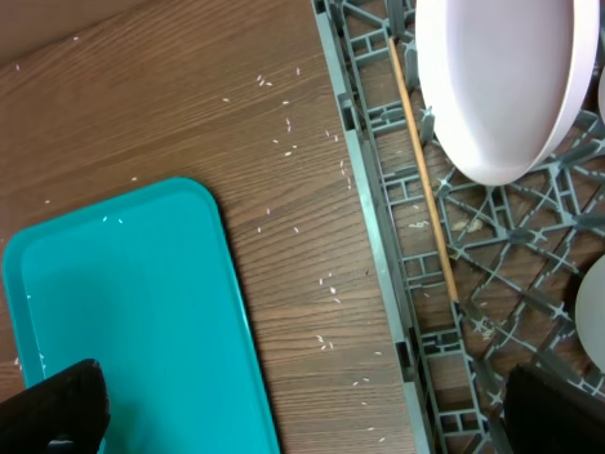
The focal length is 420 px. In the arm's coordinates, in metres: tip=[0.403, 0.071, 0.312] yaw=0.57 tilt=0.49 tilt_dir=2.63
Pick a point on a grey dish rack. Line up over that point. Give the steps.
Grey dish rack: pixel (594, 200)
Where the gripper would land: (379, 280)
Offset right in the picture ≈ 0.170 m
Offset up in the picture ≈ 0.062 m
Picture right, in the arm's axes = (cos(yaw), sin(yaw)) = (cos(0.57), sin(0.57)) = (0.842, 0.540)
Picture up, in the arm's axes = (-sin(yaw), cos(yaw)) = (-0.540, 0.842)
Move = offset right × picture right + offset up × picture up = 0.170 × (0.842, 0.540) + 0.062 × (-0.540, 0.842) = (0.110, 0.144) m
Target = tip + move = (0.403, 0.071) + (0.110, 0.144) = (0.513, 0.215) m
Distance to move = √(0.110² + 0.144²) = 0.181 m
Lined up already (within 0.02 m)? 0.181 ≥ 0.02, so no
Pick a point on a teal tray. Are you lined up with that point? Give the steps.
Teal tray: pixel (123, 288)
Where the gripper would land: (379, 280)
Offset right in the picture ≈ -0.300 m
Offset up in the picture ≈ -0.031 m
Picture right, in the arm's axes = (cos(yaw), sin(yaw)) = (cos(0.57), sin(0.57)) = (0.842, 0.540)
Picture up, in the arm's axes = (-sin(yaw), cos(yaw)) = (-0.540, 0.842)
Move = offset right × picture right + offset up × picture up = -0.300 × (0.842, 0.540) + (-0.031) × (-0.540, 0.842) = (-0.236, -0.188) m
Target = tip + move = (0.403, 0.071) + (-0.236, -0.188) = (0.167, -0.117) m
Distance to move = √((-0.236)² + (-0.188)²) = 0.302 m
Lined up (within 0.02 m)? 0.302 ≥ 0.02, so no
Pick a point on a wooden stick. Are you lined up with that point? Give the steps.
Wooden stick: pixel (392, 47)
Where the gripper would land: (379, 280)
Offset right in the picture ≈ 0.005 m
Offset up in the picture ≈ 0.203 m
Picture right, in the arm's axes = (cos(yaw), sin(yaw)) = (cos(0.57), sin(0.57)) = (0.842, 0.540)
Picture up, in the arm's axes = (-sin(yaw), cos(yaw)) = (-0.540, 0.842)
Move = offset right × picture right + offset up × picture up = 0.005 × (0.842, 0.540) + 0.203 × (-0.540, 0.842) = (-0.105, 0.174) m
Target = tip + move = (0.403, 0.071) + (-0.105, 0.174) = (0.298, 0.245) m
Distance to move = √((-0.105)² + 0.174²) = 0.203 m
Lined up (within 0.02 m)? 0.203 ≥ 0.02, so no
